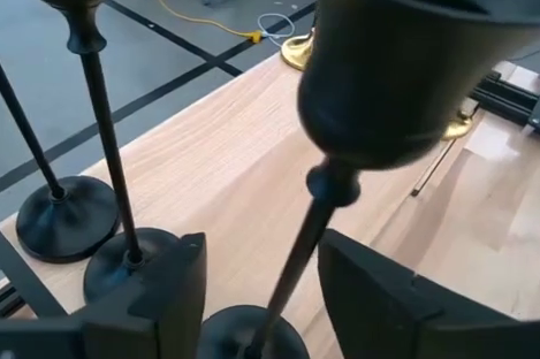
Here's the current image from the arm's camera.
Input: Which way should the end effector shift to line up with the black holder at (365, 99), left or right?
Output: Right
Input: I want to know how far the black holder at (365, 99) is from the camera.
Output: 6.0 centimetres
